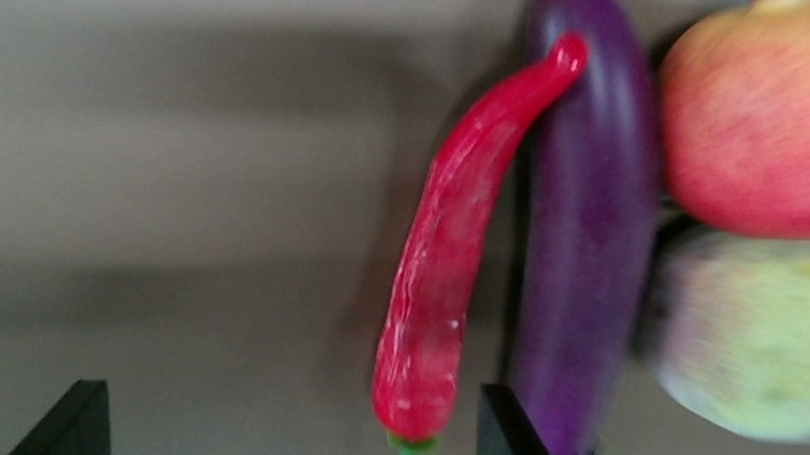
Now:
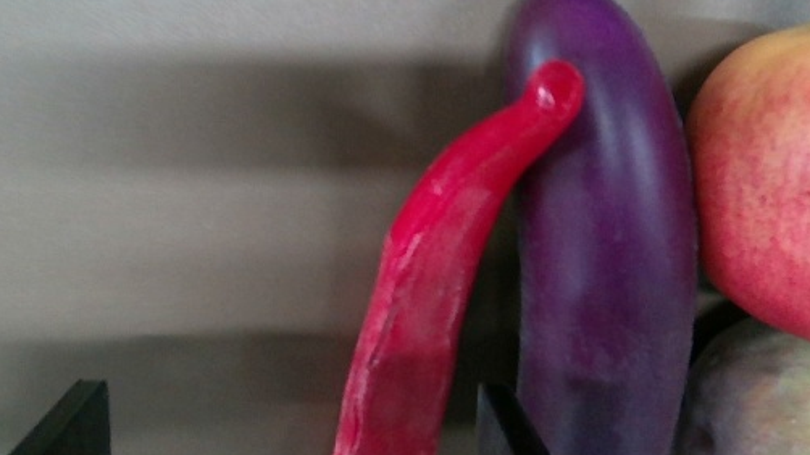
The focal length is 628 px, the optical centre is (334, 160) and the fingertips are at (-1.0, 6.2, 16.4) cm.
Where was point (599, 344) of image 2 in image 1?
[588, 235]
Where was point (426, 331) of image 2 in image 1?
[461, 231]
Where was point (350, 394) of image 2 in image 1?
[401, 277]
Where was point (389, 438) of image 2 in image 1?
[432, 312]
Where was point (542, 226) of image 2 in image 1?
[551, 152]
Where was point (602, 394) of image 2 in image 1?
[589, 272]
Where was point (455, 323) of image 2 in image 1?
[483, 226]
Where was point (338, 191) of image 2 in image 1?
[395, 127]
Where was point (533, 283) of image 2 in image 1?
[541, 194]
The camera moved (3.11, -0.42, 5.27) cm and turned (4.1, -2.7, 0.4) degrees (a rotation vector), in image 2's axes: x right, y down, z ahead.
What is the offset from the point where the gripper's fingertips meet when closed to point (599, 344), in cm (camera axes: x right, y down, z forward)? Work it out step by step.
In image 1: (588, 235)
Lens distortion: small
Without the rotation = (588, 235) rotated by (-4.1, 2.7, -0.4) degrees = (627, 281)
Shift in y = 281 − 344 = -63 px
Pixels from centre = 281 − 160 = 121 px
Depth = (focal length × move down − pixels from centre × move ahead) / shift = (628 × (-0.42) − 121 × 5.27) / (-63) = (-263.76 − 637.67) / (-63) = -901.43 / (-63) = 14.3 cm
Right of the camera = (x − centre x) × depth / focal length = (599 − 334) × 14.3 / 628 = 6.0 cm
Down from the camera = (y − centre y) × depth / focal length = (344 − 160) × 14.3 / 628 = 4.2 cm
Offset = (right, down, depth) − fingertips = (6.0, 4.2, 14.3) − (-1.0, 6.2, 16.4) = (7.0, -2.0, -2.1) cm
Between the fingers? no
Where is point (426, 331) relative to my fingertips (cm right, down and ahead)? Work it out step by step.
In image 1: (461, 231)
Lens distortion: small
Without the rotation = (461, 231) rotated by (-4.1, 2.7, -0.4) degrees = (494, 277)
Shift in x = 494 − 426 = 68 px
Pixels from centre = 494 − 334 = 160 px
Depth = (focal length × move right − pixels from centre × move ahead) / shift = (628 × 3.11 − 160 × 5.27) / 68 = (1953.08 − 843.2) / 68 = 1109.88 / 68 = 16.3 cm
Right of the camera = (x − centre x) × depth / focal length = (426 − 334) × 16.3 / 628 = 2.4 cm
Down from the camera = (y − centre y) × depth / focal length = (331 − 160) × 16.3 / 628 = 4.4 cm
Offset = (right, down, depth) − fingertips = (2.4, 4.4, 16.3) − (-1.0, 6.2, 16.4) = (3.4, -1.8, -0.1) cm
Between the fingers? maybe
